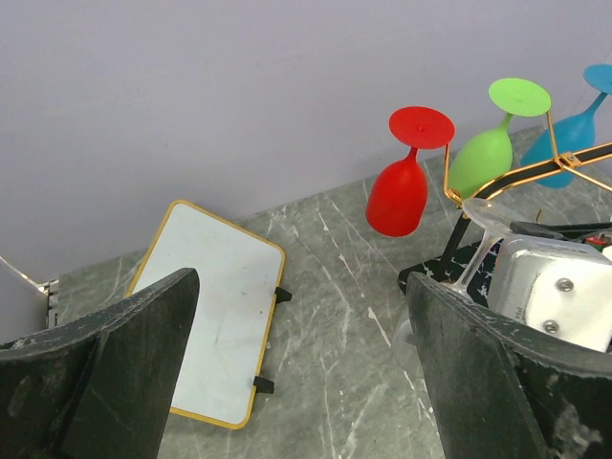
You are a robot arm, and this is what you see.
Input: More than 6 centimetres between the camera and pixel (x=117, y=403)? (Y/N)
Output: Y
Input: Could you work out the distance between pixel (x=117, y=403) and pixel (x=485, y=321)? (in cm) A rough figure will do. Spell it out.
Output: nine centimetres
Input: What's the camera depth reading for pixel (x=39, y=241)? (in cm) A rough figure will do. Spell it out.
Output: sixty-two centimetres
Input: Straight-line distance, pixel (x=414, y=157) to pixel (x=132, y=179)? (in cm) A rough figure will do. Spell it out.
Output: forty-three centimetres
